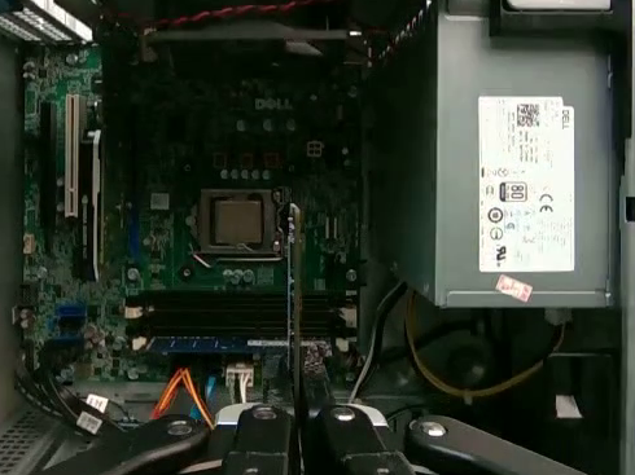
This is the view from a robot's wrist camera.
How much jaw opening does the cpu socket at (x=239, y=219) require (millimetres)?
55 mm
